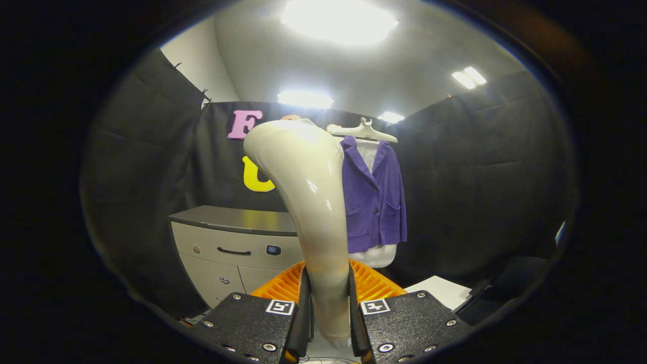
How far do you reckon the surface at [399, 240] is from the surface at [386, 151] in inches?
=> 20.5 inches.
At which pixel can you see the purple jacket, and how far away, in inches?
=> [376, 194], 29.3 inches
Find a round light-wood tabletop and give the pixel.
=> I don't see the round light-wood tabletop anywhere in the frame.
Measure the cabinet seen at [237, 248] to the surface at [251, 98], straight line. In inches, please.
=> 122.4 inches.
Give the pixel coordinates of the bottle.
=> This photo doesn't show any bottle.
